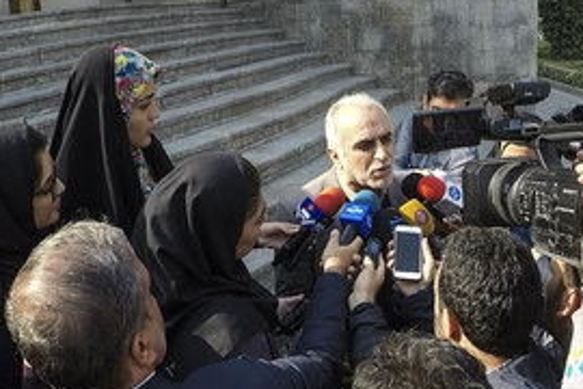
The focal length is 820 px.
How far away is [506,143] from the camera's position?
2.64 metres

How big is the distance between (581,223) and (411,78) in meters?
10.3

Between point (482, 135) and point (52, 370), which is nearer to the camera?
point (52, 370)

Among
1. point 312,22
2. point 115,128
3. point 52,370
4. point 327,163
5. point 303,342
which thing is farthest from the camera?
point 312,22

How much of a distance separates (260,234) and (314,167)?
5690 millimetres

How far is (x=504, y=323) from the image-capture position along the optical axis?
5.93ft

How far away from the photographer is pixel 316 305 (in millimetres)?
2222

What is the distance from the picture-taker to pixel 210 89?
8.94 meters

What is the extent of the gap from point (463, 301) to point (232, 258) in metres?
0.77

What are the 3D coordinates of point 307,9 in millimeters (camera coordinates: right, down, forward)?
(258, -2553, 11831)

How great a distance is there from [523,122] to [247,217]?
0.83 m

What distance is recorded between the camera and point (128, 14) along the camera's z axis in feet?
34.9

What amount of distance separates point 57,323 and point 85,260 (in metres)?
0.13

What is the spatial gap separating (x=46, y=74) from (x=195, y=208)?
6.36 metres

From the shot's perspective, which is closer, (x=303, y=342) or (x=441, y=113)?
(x=303, y=342)

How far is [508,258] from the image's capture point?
5.96ft

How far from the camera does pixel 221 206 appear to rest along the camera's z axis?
229cm

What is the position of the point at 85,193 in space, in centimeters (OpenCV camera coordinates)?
(-85, 0, 358)

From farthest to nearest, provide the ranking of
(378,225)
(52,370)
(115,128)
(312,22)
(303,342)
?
(312,22)
(115,128)
(378,225)
(303,342)
(52,370)

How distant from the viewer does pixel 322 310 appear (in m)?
2.20

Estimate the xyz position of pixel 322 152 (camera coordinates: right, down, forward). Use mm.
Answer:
(343, -432, 8733)

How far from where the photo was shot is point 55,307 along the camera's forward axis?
1585 mm

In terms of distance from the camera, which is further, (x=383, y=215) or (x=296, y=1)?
(x=296, y=1)
